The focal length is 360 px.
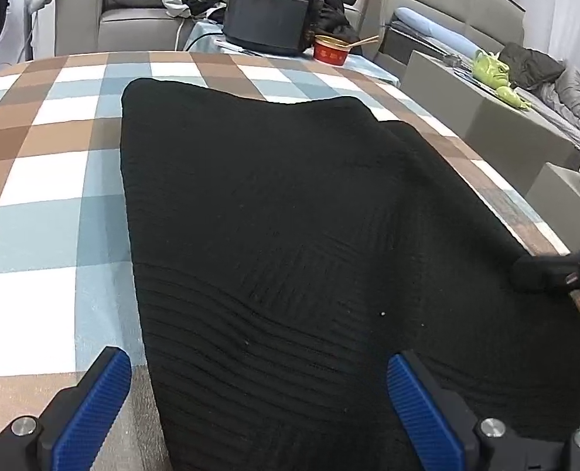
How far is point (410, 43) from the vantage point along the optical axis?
195.6 cm

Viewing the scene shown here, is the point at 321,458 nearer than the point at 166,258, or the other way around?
the point at 321,458

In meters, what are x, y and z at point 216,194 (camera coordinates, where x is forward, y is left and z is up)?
(0.192, 0.040, 0.023)

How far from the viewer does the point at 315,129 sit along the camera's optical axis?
27.0cm

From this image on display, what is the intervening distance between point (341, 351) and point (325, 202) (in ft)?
0.315

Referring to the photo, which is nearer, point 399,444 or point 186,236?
point 399,444

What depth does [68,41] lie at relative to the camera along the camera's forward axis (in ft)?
3.573

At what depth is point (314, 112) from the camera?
29.3 cm

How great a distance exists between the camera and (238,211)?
0.187 metres

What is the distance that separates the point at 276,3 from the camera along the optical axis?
0.826 meters

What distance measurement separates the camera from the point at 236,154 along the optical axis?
0.734 feet

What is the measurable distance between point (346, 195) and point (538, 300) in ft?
0.486

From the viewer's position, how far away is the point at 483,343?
0.161 meters

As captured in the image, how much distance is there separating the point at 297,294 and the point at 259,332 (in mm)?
27

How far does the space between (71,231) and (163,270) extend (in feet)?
0.230

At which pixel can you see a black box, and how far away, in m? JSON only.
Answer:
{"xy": [268, 17], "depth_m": 0.853}

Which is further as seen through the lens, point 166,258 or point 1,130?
point 1,130

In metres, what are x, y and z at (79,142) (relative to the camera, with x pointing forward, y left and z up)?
(0.235, 0.161, 0.075)

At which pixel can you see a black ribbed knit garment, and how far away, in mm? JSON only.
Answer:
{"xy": [280, 260], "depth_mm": 171}
